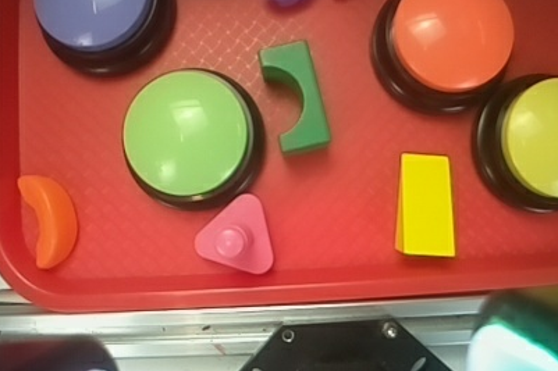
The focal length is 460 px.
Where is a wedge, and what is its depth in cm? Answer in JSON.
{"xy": [425, 204], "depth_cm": 27.3}
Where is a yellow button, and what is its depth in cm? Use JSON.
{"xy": [557, 135], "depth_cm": 25.5}
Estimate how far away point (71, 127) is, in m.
0.288
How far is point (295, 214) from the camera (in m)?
0.285
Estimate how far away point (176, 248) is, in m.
0.284
